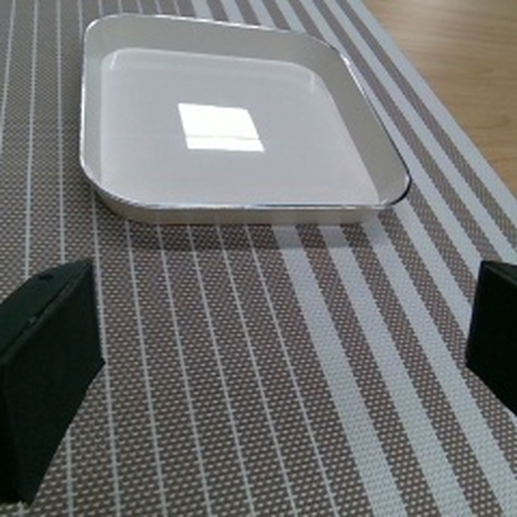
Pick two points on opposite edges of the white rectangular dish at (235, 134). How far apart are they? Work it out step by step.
Actual size ~ 15.1 cm
Opposite edges: (82, 119), (378, 119)
Apparent size = 378 - 82 = 296 px
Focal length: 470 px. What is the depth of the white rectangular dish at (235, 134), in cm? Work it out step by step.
Depth = focal length * actual size / apparent size = 470 * 15.1 / 296 = 24.0 cm
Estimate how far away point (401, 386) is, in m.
0.174
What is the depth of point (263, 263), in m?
0.196
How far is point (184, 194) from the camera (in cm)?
21.0
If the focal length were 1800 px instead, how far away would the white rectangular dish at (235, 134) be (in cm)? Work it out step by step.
Depth = focal length * actual size / apparent size = 1800 * 15.1 / 296 = 91.8 cm
